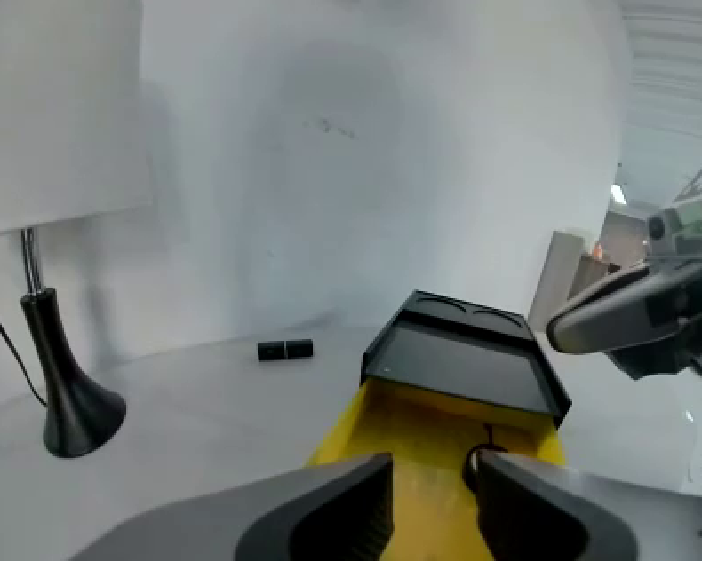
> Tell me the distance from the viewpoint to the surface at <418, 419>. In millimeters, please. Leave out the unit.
249
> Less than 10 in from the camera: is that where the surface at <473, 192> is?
Nope
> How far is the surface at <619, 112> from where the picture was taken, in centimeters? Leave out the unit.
103.6
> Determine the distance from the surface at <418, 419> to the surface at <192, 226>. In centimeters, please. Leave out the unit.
36.0
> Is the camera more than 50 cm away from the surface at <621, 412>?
Nope
